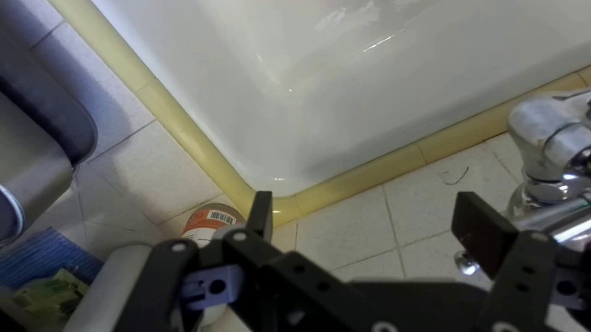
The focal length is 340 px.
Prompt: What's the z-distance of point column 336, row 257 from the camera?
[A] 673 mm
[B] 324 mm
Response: [B]

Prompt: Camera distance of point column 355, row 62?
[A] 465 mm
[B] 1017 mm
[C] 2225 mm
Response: [A]

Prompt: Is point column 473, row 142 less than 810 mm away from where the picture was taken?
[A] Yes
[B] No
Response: [A]

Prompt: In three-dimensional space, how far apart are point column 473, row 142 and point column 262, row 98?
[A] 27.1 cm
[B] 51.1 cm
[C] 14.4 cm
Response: [A]

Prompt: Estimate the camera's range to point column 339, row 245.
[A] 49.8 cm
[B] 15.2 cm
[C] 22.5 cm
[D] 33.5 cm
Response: [D]

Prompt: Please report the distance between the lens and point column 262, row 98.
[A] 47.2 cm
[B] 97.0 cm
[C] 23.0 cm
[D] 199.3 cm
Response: [A]

